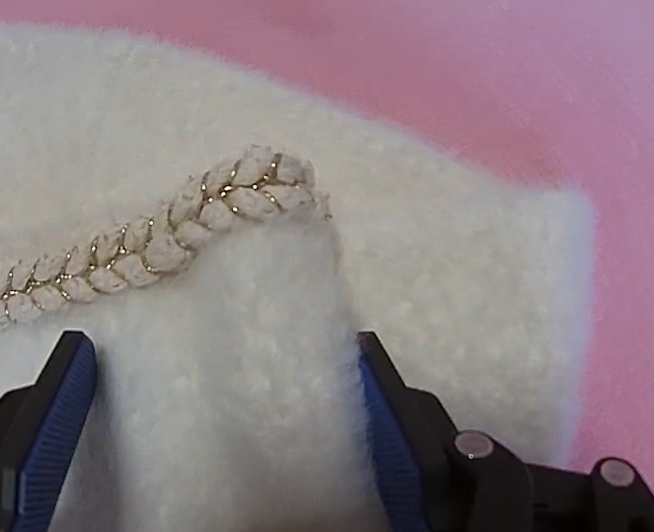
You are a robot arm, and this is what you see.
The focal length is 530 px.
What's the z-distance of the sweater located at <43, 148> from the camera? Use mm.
around 147 millimetres

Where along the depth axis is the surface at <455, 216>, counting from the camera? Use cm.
around 12.9 centimetres

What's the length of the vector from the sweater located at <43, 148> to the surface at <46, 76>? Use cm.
around 3.0 centimetres

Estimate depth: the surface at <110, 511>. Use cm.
around 10.8 centimetres

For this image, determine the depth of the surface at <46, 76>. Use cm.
around 15.5 centimetres

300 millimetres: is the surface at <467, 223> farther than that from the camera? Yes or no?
no

